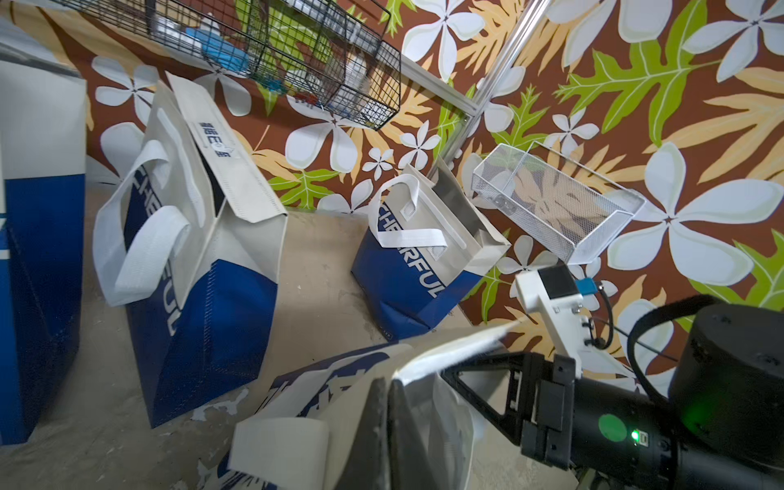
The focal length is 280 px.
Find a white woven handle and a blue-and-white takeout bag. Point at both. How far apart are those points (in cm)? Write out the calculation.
White woven handle: pixel (129, 271), depth ≈ 20.8 cm
Blue-and-white takeout bag: pixel (192, 264), depth ≈ 19.3 cm
Offset in the image plane ≈ 5.9 cm
Depth offset = 20.8 − 19.3 = 1.5 cm
Distance = √(offset in the image plane² + depth offset²) = √(5.9² + 1.5²) = 6.1 cm
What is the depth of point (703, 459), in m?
0.16
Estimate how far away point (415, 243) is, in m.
0.42
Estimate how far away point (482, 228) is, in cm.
43.9
